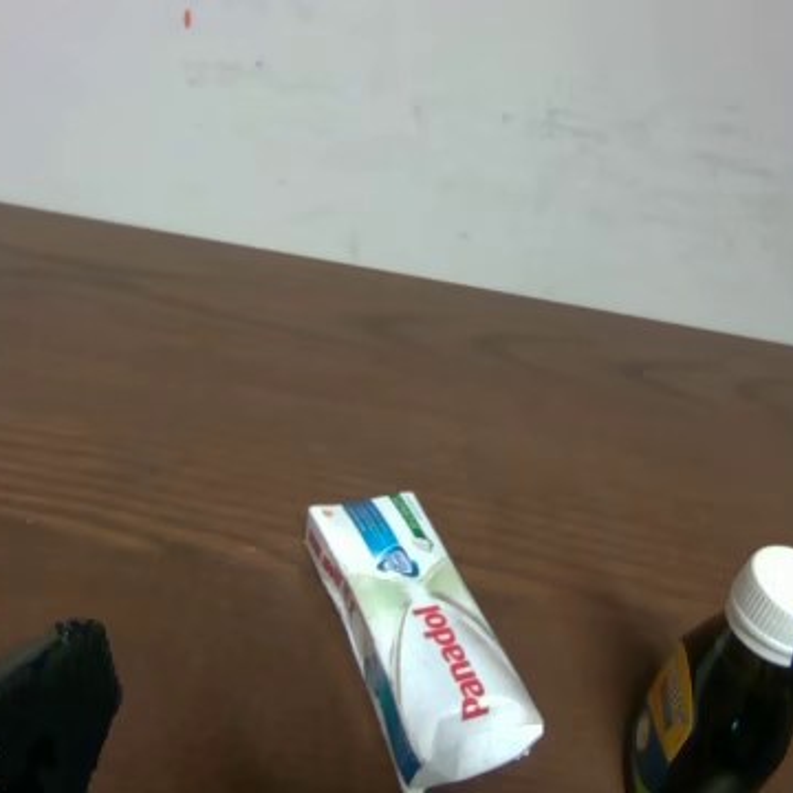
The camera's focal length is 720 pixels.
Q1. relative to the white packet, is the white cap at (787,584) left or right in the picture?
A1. Right

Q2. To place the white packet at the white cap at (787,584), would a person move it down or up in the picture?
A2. Up

